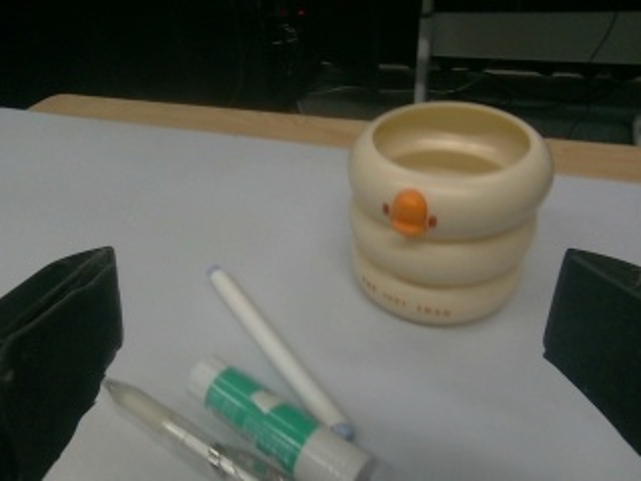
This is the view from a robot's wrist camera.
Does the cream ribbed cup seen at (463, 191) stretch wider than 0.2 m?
Nope.
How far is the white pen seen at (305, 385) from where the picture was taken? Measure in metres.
It's roughly 0.23 m from the lens.
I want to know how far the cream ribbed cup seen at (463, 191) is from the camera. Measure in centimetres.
19 cm.
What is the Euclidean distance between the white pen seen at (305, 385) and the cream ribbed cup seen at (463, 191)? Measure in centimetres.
Looks like 12 cm.
